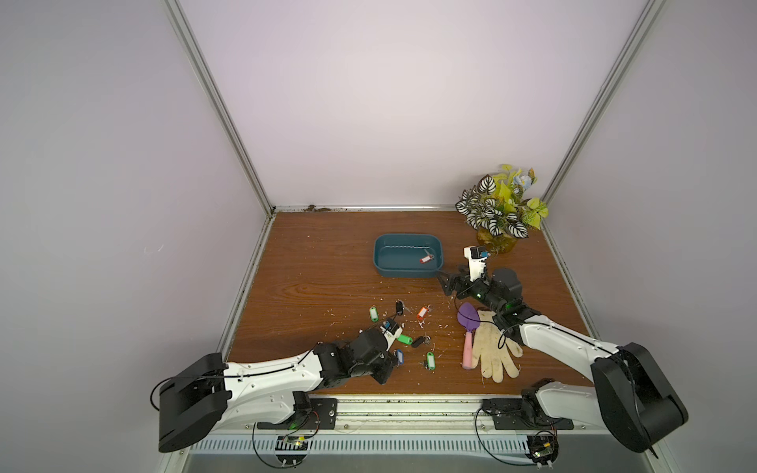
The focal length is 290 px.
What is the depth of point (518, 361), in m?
0.84
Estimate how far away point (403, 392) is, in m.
0.79
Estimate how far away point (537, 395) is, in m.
0.64
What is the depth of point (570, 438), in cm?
71.7
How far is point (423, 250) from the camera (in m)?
1.10
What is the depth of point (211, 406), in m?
0.42
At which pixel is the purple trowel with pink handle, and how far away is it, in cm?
(469, 315), 90.8 cm
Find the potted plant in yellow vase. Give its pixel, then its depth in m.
(497, 207), 0.910 m
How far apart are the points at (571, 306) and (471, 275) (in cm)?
46.1
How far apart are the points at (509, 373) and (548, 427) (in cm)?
14.3
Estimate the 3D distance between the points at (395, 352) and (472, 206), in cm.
51.9
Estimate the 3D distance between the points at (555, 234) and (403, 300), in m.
0.73
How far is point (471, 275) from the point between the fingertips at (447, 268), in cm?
10.3
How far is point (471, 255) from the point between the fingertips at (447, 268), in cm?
11.2
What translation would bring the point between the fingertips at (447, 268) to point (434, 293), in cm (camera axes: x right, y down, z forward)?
-1.6, 10.3, 13.4
